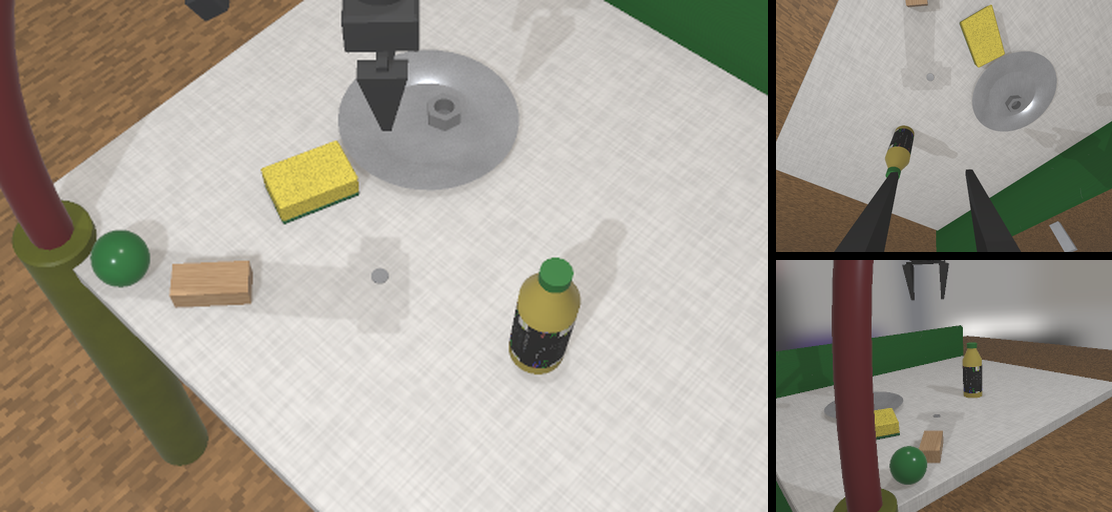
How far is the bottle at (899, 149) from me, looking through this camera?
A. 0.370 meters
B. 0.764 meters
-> A. 0.370 meters
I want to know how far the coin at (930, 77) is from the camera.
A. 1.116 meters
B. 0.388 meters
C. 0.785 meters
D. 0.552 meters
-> B. 0.388 meters
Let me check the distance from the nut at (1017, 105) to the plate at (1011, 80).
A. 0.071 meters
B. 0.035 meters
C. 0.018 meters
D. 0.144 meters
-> A. 0.071 meters
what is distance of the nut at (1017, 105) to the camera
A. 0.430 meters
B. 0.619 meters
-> A. 0.430 meters
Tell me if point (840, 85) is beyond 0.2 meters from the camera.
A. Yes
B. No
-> A. Yes
